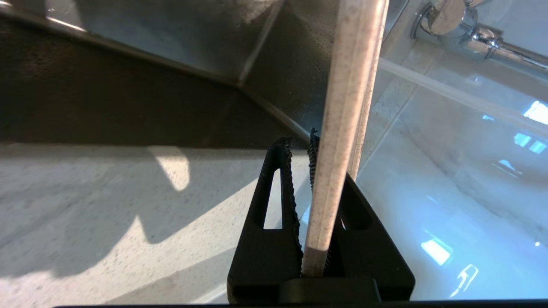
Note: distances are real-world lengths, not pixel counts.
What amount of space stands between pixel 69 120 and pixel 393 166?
477 millimetres

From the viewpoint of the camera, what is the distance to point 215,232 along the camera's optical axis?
32.7 centimetres

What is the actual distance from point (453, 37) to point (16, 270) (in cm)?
50.2

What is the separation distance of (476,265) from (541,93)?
0.902ft

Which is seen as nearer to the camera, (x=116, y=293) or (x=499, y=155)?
(x=116, y=293)

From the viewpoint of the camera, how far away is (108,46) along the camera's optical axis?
31.5 cm

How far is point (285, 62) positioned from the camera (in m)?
0.49

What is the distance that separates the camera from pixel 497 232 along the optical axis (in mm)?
419

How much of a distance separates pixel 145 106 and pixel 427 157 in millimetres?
440

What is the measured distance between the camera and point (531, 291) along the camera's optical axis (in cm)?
40.2

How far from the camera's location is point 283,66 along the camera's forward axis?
49.2 cm

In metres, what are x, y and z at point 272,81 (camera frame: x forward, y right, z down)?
(0.503, 0.000, -0.132)

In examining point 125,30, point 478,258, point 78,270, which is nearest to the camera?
point 78,270

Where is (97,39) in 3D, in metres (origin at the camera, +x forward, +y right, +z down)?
(0.303, -0.192, -0.126)

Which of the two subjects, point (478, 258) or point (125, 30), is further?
point (478, 258)

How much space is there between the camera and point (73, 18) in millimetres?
280

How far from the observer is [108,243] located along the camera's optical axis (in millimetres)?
209

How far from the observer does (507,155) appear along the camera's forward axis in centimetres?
40.8

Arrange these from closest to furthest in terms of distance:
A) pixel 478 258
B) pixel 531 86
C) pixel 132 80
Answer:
pixel 132 80
pixel 531 86
pixel 478 258

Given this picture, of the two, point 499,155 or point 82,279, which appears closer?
point 82,279

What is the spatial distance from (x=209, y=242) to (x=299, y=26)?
0.38 meters

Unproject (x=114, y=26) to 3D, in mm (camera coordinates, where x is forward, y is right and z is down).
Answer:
(313, -179, -145)
